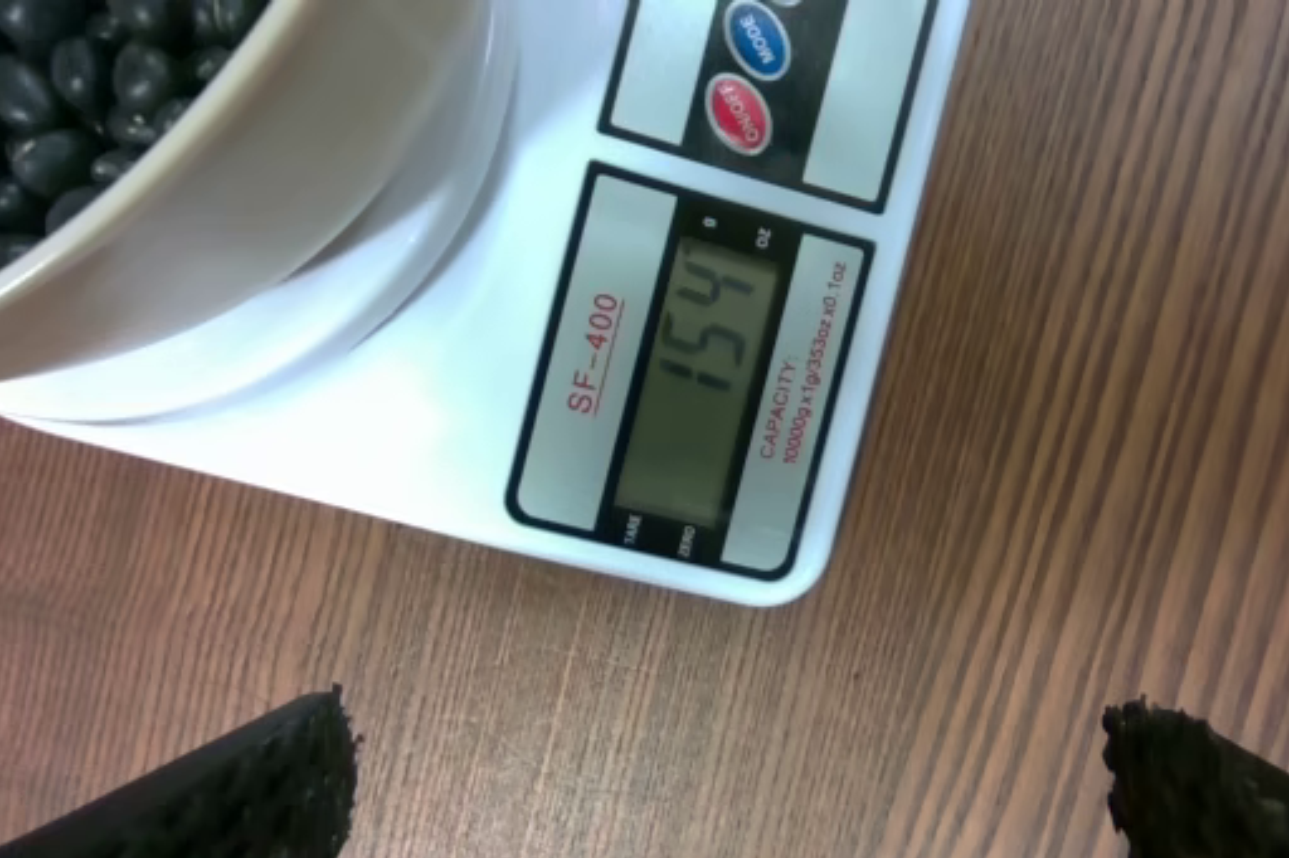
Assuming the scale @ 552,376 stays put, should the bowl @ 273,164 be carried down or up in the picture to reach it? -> down
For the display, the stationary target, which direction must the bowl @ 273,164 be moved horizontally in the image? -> right
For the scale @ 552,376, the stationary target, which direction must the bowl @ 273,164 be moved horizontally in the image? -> right
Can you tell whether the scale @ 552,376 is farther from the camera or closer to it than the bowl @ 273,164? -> farther
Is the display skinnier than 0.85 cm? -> no
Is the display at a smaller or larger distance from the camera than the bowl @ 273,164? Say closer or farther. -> farther
